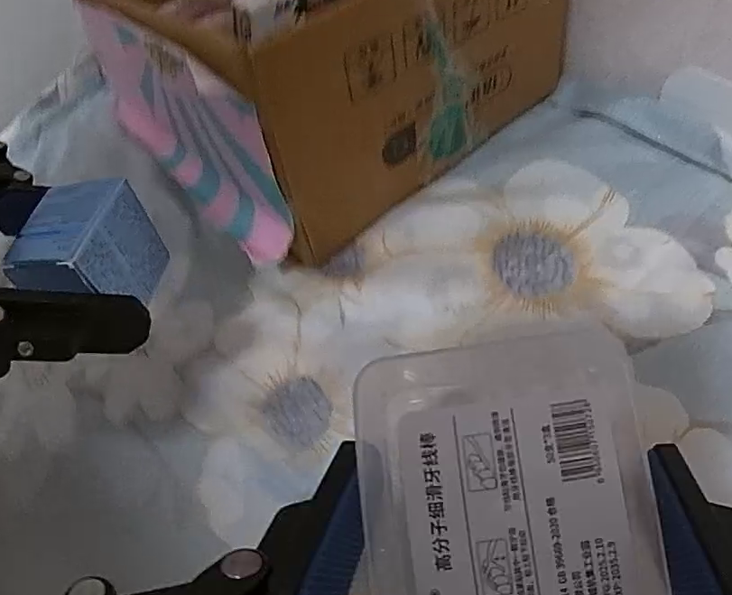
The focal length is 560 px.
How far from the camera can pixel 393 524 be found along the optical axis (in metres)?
0.094

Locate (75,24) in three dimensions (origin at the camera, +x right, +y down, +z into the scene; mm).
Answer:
(-241, -204, 352)

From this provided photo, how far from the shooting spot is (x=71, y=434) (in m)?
0.188

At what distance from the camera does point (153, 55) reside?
0.639ft

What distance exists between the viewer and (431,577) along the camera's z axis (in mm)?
85

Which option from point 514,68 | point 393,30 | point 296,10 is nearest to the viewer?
point 393,30

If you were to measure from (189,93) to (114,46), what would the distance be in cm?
10.1

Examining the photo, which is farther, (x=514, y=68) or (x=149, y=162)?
(x=149, y=162)

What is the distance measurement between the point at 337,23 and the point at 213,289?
11.2cm

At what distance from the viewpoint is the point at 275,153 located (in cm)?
16.5

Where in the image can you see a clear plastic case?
[519,557]

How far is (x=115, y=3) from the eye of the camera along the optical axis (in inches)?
8.10

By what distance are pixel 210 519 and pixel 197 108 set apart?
138mm

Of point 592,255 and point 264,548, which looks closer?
point 264,548

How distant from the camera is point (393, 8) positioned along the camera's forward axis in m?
0.158

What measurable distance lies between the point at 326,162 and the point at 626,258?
11.3 cm

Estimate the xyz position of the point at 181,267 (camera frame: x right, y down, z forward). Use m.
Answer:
(-0.079, -0.012, 0.226)

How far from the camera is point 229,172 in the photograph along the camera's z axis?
0.205 meters
